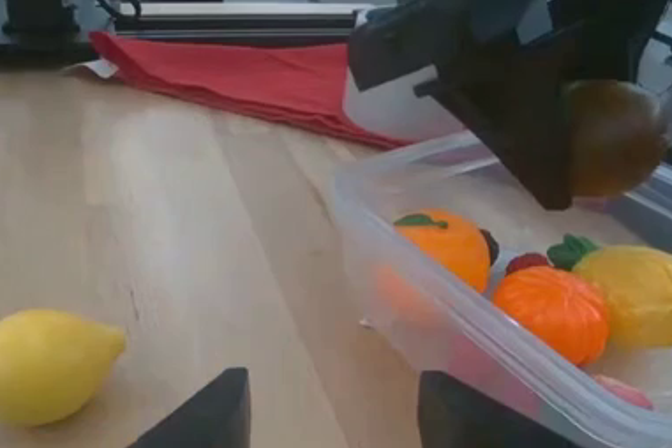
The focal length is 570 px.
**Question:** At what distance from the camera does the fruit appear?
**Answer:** 23.5 centimetres

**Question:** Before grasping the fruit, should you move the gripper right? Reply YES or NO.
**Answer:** YES

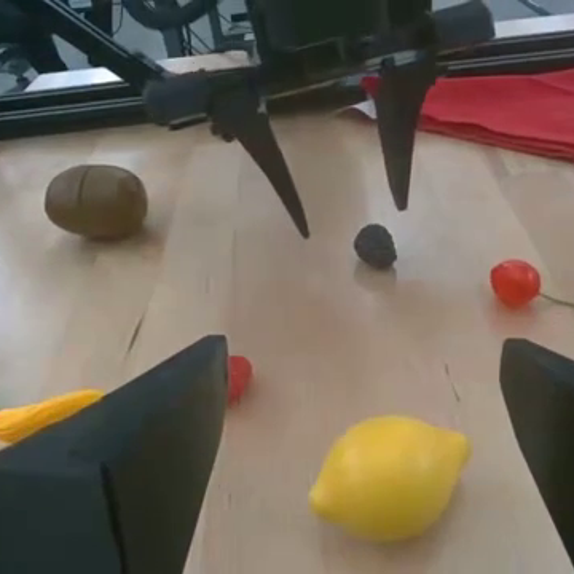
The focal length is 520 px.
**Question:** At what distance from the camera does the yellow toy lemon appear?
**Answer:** 17.8 centimetres

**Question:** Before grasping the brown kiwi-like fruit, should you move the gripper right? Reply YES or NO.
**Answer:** NO

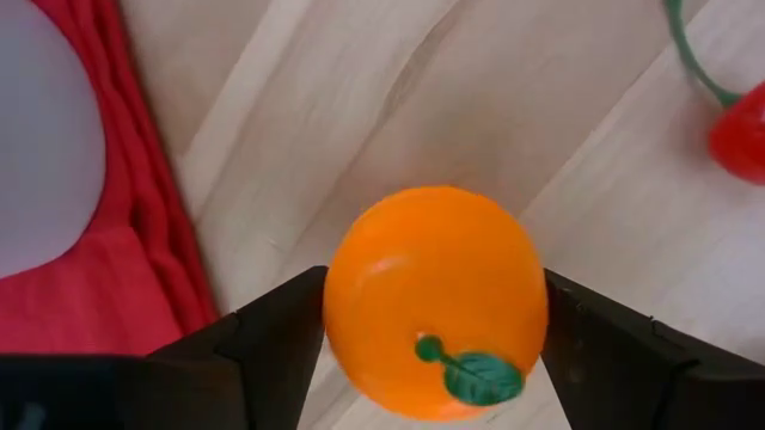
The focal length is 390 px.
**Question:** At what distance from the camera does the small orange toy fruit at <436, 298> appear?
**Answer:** 7.3 centimetres

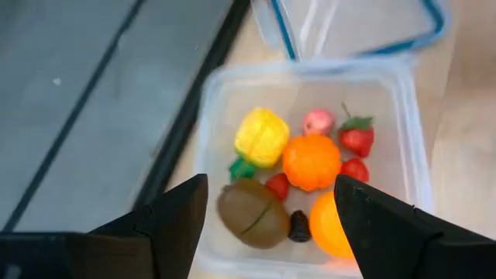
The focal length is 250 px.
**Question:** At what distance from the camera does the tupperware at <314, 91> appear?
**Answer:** 27.7 centimetres

